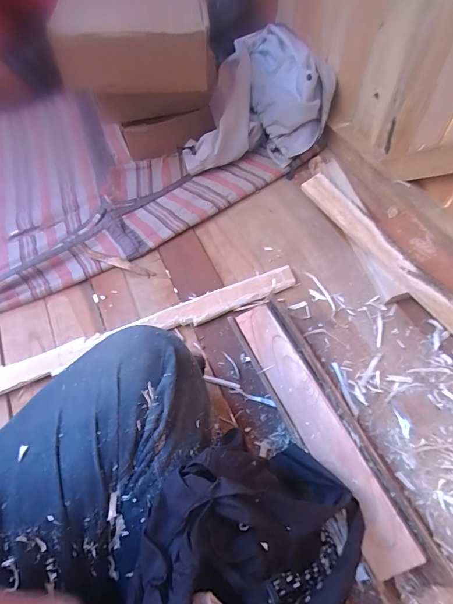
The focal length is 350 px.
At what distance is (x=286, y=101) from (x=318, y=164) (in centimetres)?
16.0

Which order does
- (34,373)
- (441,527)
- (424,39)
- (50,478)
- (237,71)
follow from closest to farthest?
(50,478) < (441,527) < (34,373) < (424,39) < (237,71)

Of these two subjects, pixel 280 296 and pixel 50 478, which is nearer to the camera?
pixel 50 478

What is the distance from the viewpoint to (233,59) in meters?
0.822

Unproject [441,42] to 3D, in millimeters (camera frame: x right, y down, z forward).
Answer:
(374, -452, 609)

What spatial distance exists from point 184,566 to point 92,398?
164mm

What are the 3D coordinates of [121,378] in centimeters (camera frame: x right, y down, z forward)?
(-10.2, 7.4, 34.0)

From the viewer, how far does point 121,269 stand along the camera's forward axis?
692mm

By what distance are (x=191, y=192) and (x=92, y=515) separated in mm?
640

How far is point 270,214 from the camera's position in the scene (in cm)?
75.6

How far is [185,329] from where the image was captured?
619mm

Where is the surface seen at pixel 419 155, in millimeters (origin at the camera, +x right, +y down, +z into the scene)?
(378, -287, 686)

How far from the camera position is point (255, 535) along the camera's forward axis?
33.3 cm

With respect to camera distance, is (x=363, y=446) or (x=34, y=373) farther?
(x=34, y=373)

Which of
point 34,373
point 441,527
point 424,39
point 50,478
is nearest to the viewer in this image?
point 50,478

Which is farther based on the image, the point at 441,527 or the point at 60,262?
the point at 60,262

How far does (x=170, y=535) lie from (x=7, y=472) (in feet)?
0.546

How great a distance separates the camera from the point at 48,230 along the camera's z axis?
763mm

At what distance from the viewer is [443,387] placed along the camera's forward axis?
1.801ft

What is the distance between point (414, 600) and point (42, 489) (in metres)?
0.458

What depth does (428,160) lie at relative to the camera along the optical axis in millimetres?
669

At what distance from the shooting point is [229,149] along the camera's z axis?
79.0 centimetres

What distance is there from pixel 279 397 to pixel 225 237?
1.174ft
